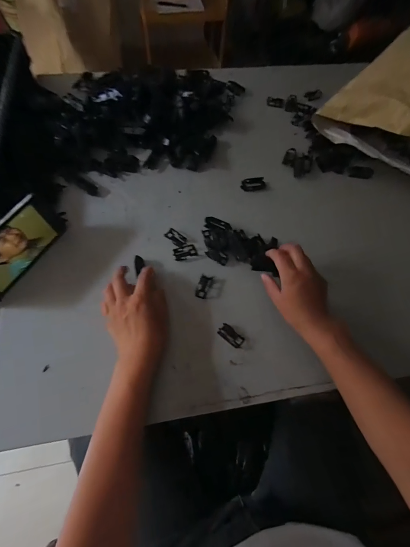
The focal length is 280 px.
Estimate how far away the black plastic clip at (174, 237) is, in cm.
49.0
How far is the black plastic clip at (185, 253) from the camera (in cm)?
48.0
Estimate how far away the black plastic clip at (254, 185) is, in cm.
55.4
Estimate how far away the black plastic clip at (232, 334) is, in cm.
41.7
